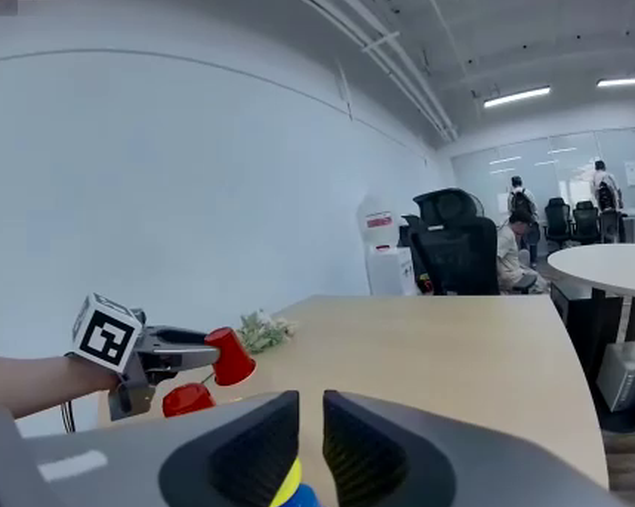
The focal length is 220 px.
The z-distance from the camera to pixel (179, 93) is 0.871 metres.
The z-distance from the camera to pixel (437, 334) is 0.488 metres.
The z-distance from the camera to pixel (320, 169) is 1.540 metres.
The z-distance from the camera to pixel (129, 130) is 0.705 metres.
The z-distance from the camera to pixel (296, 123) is 1.433 metres.
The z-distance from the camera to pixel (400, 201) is 2.557 metres.
